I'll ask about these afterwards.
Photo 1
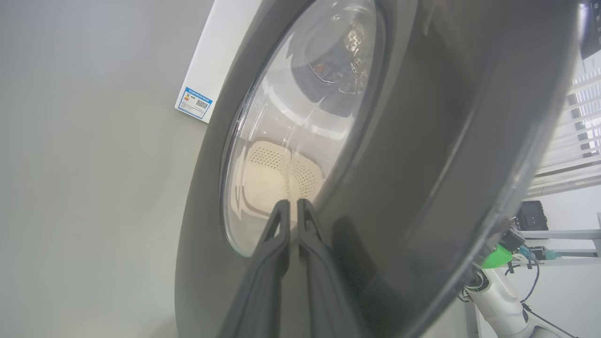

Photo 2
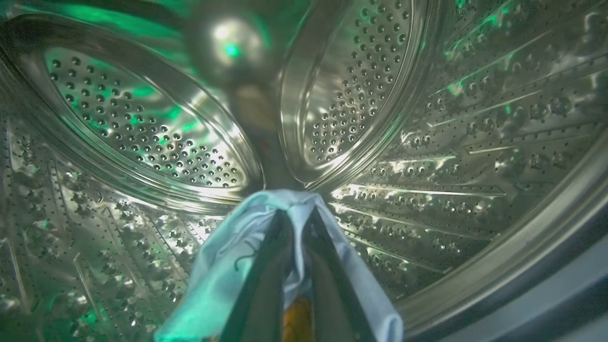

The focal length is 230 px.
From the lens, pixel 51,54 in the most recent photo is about 22.7cm away.
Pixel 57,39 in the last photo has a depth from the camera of 22.7cm.
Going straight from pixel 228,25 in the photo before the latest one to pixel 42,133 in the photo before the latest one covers 46.5cm.
